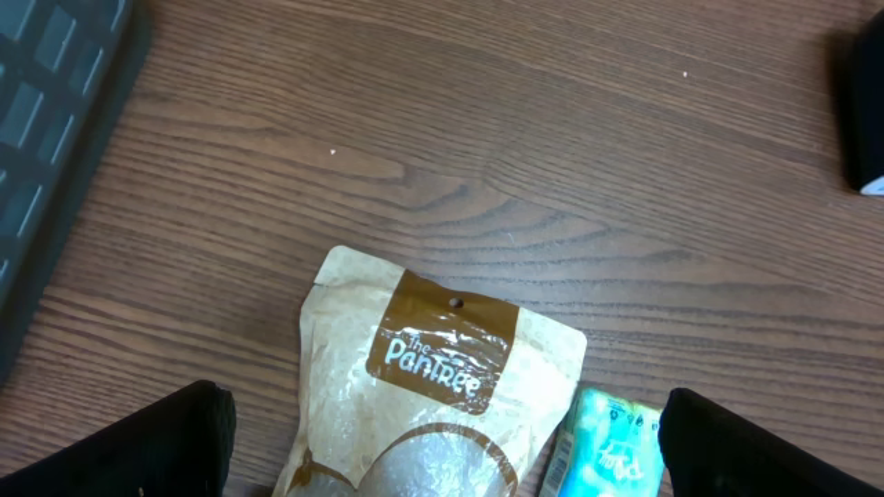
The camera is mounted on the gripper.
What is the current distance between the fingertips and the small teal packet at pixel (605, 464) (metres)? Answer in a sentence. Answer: The small teal packet at pixel (605, 464) sits 0.176 m from the gripper's fingertips.
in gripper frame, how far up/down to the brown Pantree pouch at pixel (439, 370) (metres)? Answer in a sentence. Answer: For the arm to point straight at the brown Pantree pouch at pixel (439, 370), its up/down shift in gripper coordinates is 0.084 m down.
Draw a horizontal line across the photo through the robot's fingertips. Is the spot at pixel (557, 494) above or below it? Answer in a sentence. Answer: The spot at pixel (557, 494) appears below the robot's fingertips in the photo.
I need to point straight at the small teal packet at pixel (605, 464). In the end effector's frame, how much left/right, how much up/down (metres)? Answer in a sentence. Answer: To center the small teal packet at pixel (605, 464) on the tool axis, the gripper moves 0.084 m right and 0.128 m down.
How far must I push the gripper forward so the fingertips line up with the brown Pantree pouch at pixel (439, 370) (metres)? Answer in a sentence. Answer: To be level with the brown Pantree pouch at pixel (439, 370), the gripper must still advance 0.108 m.
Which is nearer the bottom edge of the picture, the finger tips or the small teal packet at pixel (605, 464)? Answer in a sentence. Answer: The small teal packet at pixel (605, 464) is closer to the bottom edge than the finger tips.
